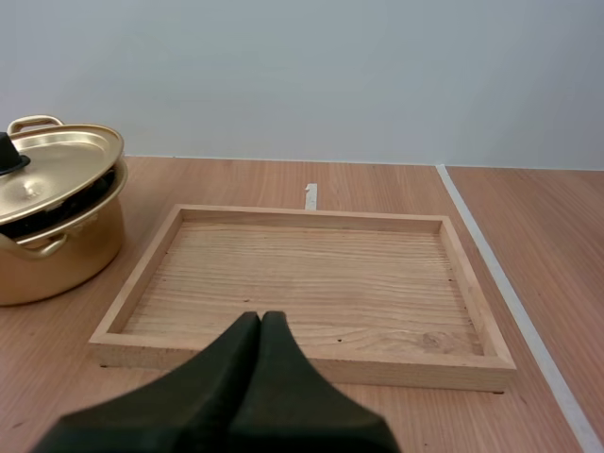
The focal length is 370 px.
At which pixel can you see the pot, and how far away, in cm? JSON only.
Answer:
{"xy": [47, 254], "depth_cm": 24.6}

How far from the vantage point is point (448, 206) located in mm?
397

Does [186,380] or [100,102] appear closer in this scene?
[186,380]

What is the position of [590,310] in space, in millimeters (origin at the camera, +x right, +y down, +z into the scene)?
(219, 62, 280)

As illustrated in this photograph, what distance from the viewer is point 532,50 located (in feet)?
1.274

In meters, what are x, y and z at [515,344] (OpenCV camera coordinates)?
(0.147, 0.081, 0.254)

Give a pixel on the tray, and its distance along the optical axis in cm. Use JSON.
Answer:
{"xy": [312, 215], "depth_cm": 34.1}

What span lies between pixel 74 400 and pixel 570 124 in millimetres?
556

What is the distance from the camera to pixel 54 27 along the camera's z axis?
0.399 m

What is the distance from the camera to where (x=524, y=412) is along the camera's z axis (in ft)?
0.707

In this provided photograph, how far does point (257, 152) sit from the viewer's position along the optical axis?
47.9cm

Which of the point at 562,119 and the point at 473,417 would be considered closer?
the point at 473,417

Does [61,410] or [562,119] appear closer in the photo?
[61,410]

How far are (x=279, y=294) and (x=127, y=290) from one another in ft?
0.359

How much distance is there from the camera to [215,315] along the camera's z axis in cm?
26.3

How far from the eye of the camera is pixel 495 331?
0.234 metres

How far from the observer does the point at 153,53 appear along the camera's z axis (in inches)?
16.13

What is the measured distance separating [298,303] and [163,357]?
9.8cm

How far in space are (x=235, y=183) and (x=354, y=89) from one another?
6.97 inches
